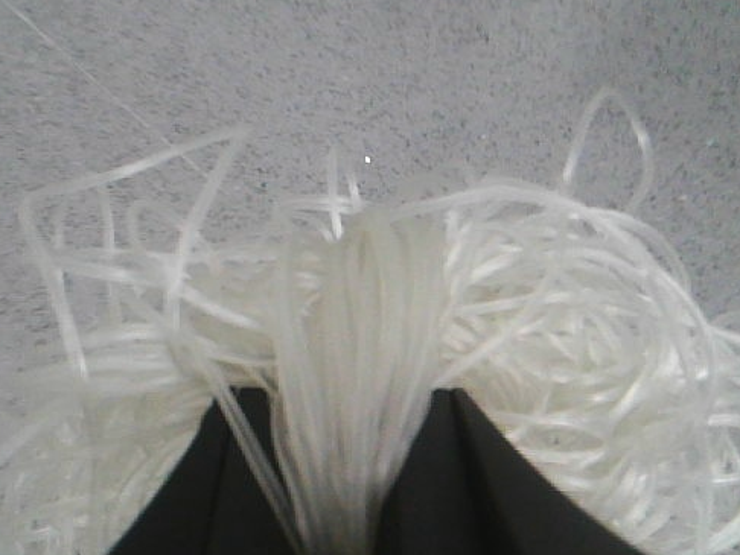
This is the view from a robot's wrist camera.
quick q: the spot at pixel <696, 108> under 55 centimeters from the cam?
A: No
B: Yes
B

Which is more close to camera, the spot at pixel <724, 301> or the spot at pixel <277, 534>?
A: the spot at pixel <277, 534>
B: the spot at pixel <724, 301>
A

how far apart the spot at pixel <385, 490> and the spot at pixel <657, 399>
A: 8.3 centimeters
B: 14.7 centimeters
A

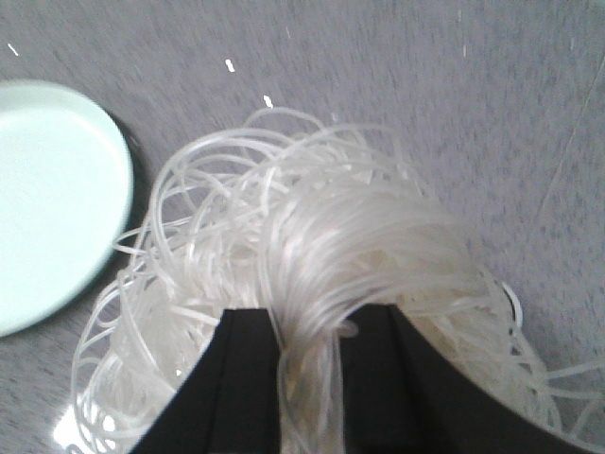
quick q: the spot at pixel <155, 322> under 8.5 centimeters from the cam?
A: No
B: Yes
A

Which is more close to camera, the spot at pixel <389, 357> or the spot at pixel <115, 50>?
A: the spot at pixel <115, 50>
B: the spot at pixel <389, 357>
B

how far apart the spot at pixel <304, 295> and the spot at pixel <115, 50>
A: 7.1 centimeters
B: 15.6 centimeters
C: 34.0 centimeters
C

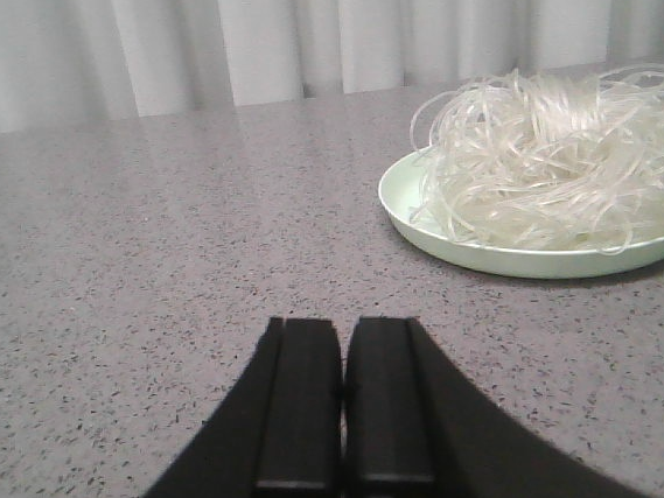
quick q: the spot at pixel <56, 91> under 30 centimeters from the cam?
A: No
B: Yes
A

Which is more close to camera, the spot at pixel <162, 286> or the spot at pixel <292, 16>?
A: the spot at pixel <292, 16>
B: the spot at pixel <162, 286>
B

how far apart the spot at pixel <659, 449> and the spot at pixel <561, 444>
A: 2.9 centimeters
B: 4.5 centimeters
A

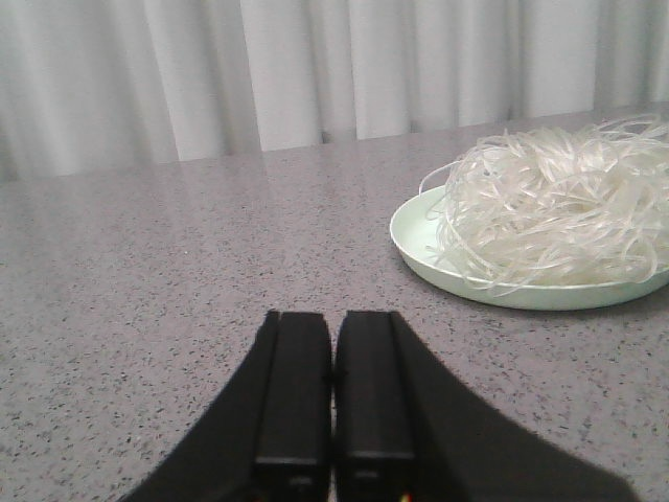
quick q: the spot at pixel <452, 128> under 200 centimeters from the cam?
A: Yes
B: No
A

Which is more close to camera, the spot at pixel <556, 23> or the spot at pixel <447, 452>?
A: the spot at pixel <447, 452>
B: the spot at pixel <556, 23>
A

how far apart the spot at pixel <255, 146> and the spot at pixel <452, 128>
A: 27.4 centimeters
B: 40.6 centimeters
A

